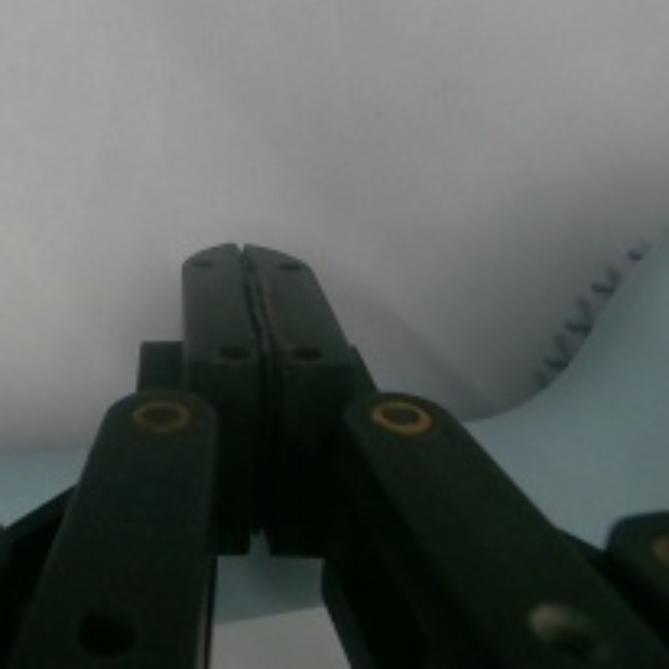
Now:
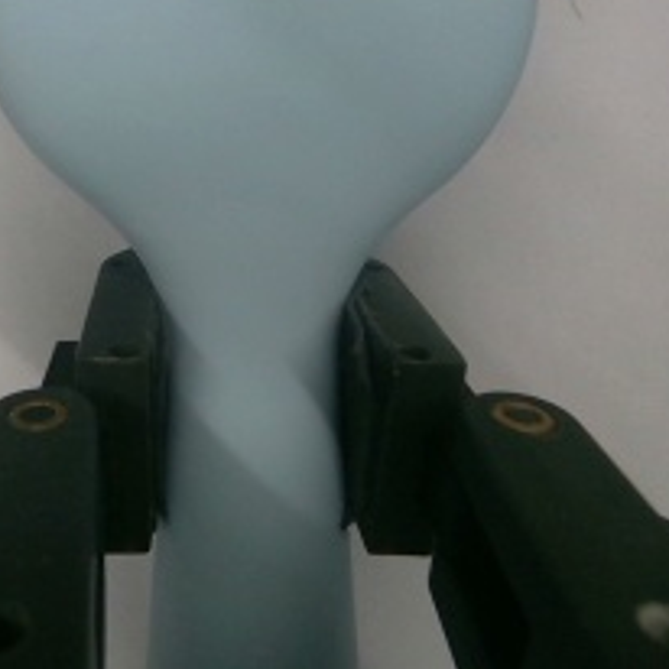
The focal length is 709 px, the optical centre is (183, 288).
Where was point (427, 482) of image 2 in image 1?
on the gripper
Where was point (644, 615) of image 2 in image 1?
on the gripper
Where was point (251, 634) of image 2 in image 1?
out of view
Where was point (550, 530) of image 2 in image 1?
on the gripper
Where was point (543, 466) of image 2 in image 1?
on the gripper
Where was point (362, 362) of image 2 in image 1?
on the gripper
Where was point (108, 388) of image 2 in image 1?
on the gripper
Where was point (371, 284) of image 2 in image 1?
on the gripper
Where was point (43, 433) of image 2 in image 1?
on the gripper
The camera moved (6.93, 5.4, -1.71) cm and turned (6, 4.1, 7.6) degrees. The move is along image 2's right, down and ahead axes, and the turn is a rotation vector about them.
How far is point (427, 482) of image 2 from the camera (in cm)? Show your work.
Match in image 1: it moves with the camera, so can't triangulate
Depth by eye ≈ 7.9 cm
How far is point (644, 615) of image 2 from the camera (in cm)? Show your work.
Match in image 1: it moves with the camera, so can't triangulate
Depth by eye ≈ 4.8 cm
